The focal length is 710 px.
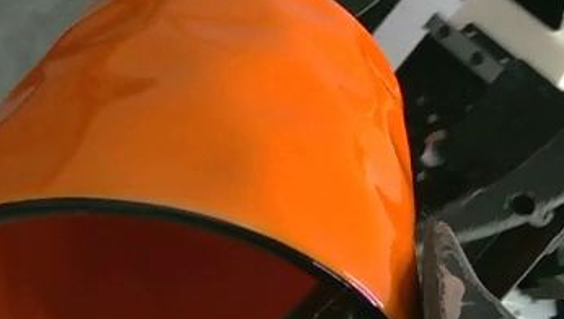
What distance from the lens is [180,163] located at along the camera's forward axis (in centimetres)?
9.5

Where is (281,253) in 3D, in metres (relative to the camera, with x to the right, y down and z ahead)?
(0.000, 0.012, 0.092)

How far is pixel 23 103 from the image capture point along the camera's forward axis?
0.114 meters

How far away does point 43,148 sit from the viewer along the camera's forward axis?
0.327 feet

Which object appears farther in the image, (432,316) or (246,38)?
(246,38)

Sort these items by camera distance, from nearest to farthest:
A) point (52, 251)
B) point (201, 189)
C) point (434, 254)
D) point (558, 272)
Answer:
1. point (201, 189)
2. point (434, 254)
3. point (52, 251)
4. point (558, 272)

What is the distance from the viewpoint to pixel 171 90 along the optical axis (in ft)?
0.352

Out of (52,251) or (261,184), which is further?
(52,251)

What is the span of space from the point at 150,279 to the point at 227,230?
70 millimetres

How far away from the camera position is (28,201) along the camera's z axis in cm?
9.2

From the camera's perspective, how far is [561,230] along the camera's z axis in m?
0.233

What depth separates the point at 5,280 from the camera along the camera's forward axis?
5.48 inches

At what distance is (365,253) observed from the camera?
0.328 ft

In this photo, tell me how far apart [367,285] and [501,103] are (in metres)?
0.180

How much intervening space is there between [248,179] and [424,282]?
34 millimetres

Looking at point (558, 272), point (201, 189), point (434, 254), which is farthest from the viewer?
point (558, 272)

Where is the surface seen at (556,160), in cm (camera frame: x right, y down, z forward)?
(9.2, 0.0, 22.5)

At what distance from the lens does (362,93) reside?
127 millimetres

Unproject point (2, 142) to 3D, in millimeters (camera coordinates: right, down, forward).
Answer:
(-37, -2, 104)

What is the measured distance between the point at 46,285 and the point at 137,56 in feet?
0.179
